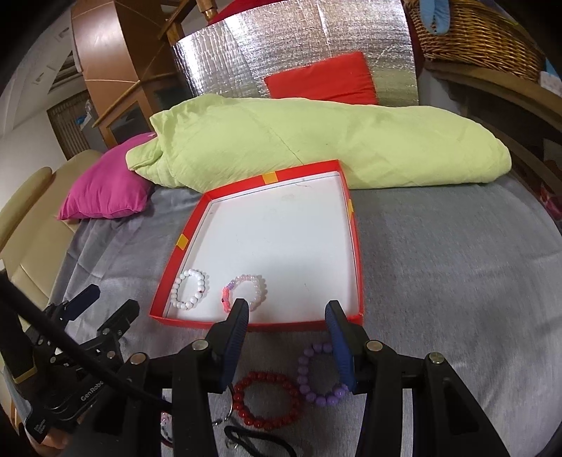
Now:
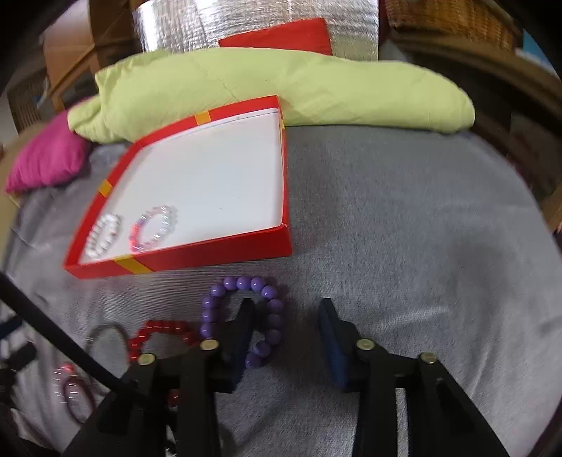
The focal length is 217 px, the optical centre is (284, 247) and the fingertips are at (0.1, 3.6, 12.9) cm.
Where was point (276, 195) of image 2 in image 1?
[349, 278]
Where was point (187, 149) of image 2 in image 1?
[260, 212]
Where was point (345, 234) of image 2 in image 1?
[399, 309]
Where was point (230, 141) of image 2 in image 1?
[301, 209]
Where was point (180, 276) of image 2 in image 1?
[272, 337]
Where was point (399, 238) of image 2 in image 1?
[438, 310]
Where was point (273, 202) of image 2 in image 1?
[347, 282]
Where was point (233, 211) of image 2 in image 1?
[315, 288]
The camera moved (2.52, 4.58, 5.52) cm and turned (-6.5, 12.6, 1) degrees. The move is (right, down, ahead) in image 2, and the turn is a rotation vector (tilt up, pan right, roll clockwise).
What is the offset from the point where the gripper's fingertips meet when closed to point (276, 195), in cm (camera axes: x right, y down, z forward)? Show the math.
In image 1: (349, 278)
Lens distortion: small
Without the rotation = (349, 278) rotated by (6.5, -12.6, -1) degrees = (299, 252)
Shift in y = 252 − 195 = 57 px
Pixels from centre = 252 − 247 = 5 px
Depth = (focal length × move down − pixels from centre × move ahead) ÷ shift = (217 × 4.58 − 5 × 5.52) ÷ 57 = (993.86 − 27.6) ÷ 57 = 966.26 ÷ 57 = 17.0 cm
Right of the camera = (x − centre x) × depth ÷ focal length = (276 − 284) × 17.0 ÷ 217 = -0.6 cm
Down from the camera = (y − centre y) × depth ÷ focal length = (195 − 247) × 17.0 ÷ 217 = -4.1 cm
Offset = (right, down, depth) − fingertips = (-0.6, -4.1, 17.0) − (0.1, 3.6, 12.9) = (-0.7, -7.7, 4.1) cm
Would closing now pinch that exact spot? no
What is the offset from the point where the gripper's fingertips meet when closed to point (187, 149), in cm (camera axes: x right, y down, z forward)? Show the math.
In image 1: (260, 212)
Lens distortion: too large to triangulate
Depth by eye ≈ 25.9 cm
Right of the camera ≈ -13.6 cm
Down from the camera ≈ -13.7 cm
Offset = (right, down, depth) − fingertips = (-13.6, -13.7, 25.9) − (0.1, 3.6, 12.9) = (-13.7, -17.3, 13.0) cm
Would closing now pinch that exact spot? no
